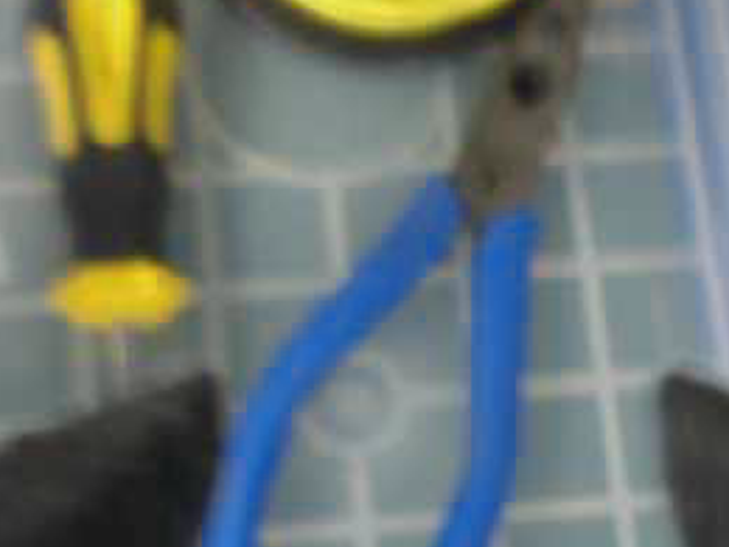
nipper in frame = yes
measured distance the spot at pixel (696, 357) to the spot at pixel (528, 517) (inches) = 1.9
